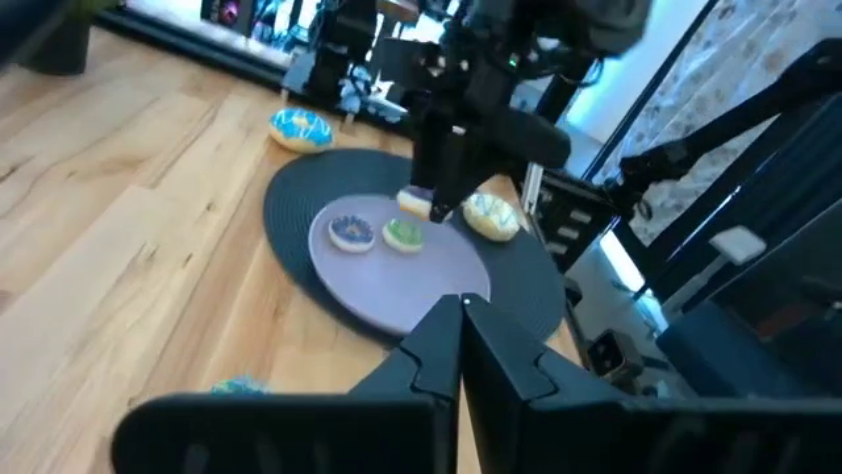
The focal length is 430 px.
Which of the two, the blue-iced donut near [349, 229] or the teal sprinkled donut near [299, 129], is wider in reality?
The teal sprinkled donut
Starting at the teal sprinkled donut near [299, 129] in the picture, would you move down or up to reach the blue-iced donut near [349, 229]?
Down
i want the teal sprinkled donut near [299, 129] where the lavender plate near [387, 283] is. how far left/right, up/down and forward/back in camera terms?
Right 12.7 centimeters, then down 19.0 centimeters, then back 12.6 centimeters
